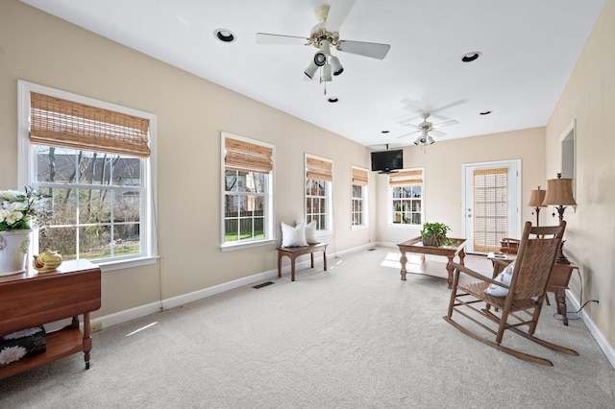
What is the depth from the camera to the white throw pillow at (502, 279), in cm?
236.7
